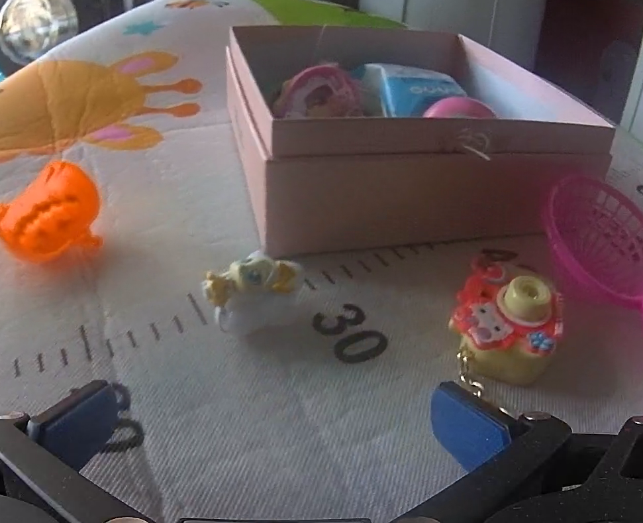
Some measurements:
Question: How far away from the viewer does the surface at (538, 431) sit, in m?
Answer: The camera is 0.089 m from the surface at (538, 431).

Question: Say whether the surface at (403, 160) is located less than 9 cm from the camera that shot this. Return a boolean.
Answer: false

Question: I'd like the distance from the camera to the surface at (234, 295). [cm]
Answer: Looks like 18.4 cm.

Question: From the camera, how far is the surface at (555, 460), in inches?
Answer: Approximately 3.2 in.

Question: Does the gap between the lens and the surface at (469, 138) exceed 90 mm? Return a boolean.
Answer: true

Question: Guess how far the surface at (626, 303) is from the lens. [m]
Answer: It's roughly 0.197 m from the lens.

